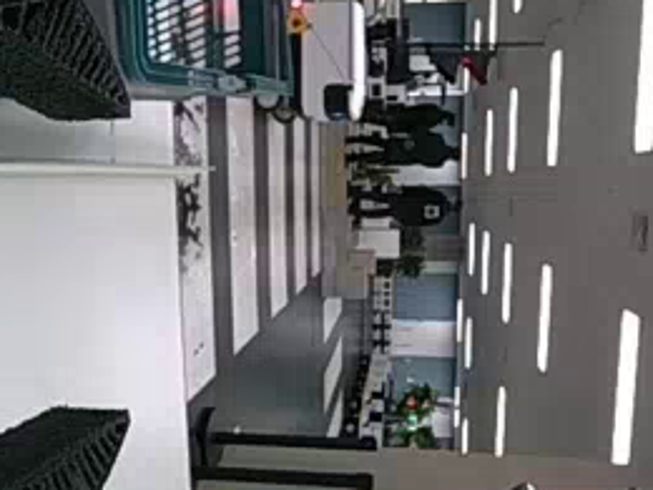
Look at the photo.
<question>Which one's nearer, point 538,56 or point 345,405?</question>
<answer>Point 538,56.</answer>
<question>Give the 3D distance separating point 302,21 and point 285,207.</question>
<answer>1.55 m.</answer>
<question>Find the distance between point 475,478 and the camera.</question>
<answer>2.75 m.</answer>
